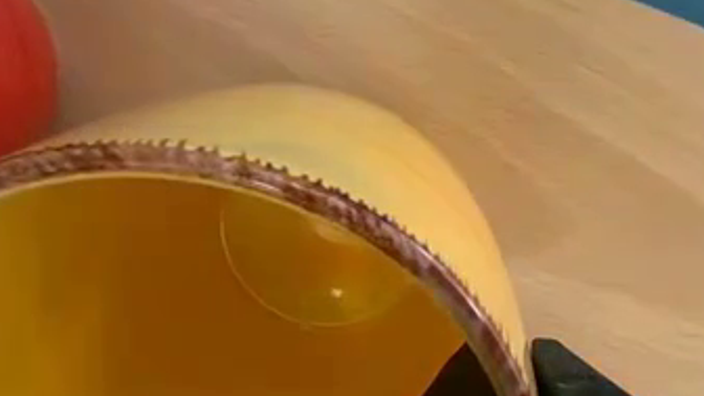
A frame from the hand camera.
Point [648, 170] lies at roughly 0.176 meters from the camera.
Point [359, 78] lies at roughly 0.180 meters from the camera.
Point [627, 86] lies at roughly 0.172 meters from the camera.
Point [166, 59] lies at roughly 0.185 meters from the camera.
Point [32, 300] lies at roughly 0.118 meters from the camera.
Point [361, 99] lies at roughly 0.176 meters from the camera.
